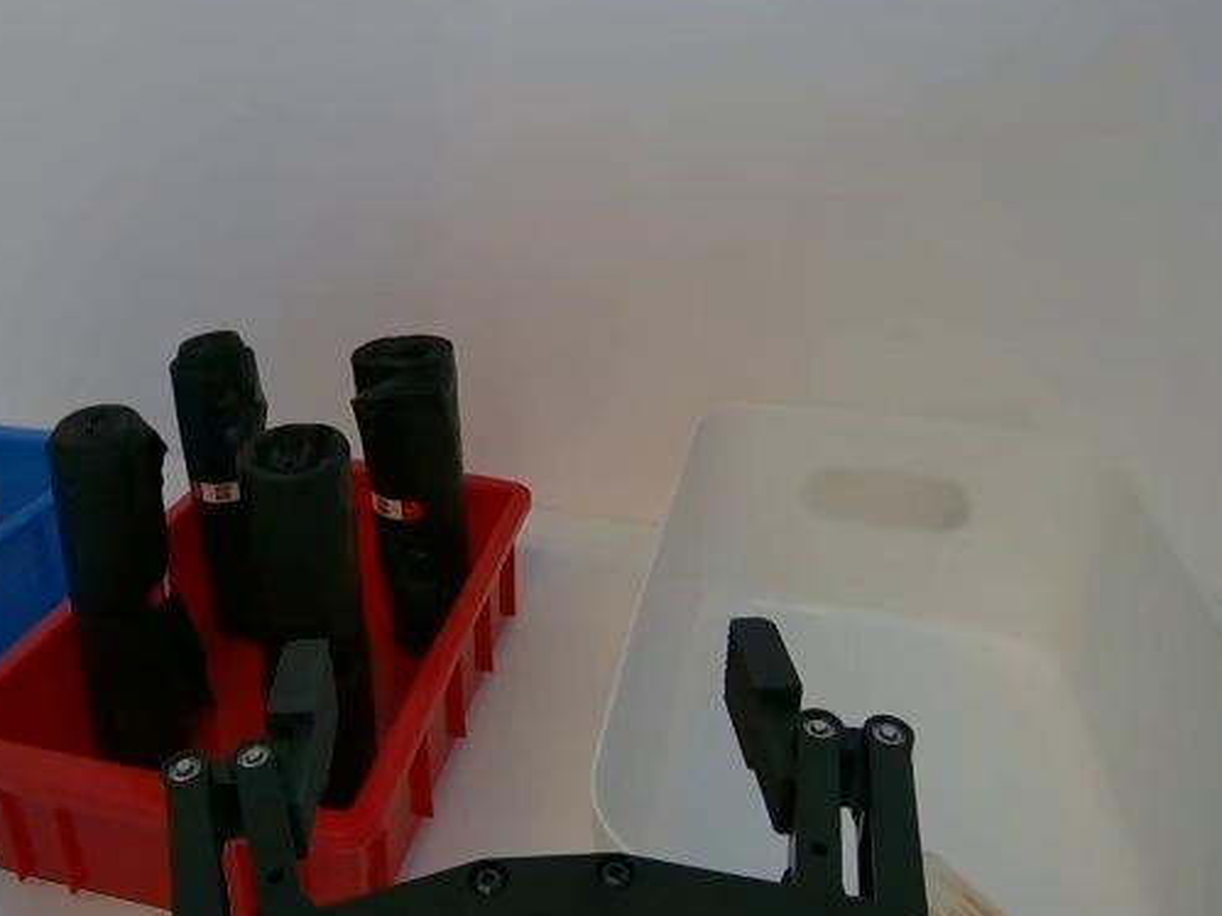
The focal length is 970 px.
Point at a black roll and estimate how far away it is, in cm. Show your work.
Pixel: (405, 375)
Endpoints: (372, 497), (460, 491)
Apparent span = √((460 − 372)² + (497 − 491)²) = 88 px
Real span ≈ 4.1 cm
Distance from the camera = focal length × real span ÷ apparent span = 970 × 4.1 ÷ 88 = 45.2 cm
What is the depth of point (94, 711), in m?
0.403
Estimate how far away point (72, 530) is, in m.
0.367
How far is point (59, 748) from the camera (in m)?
0.404
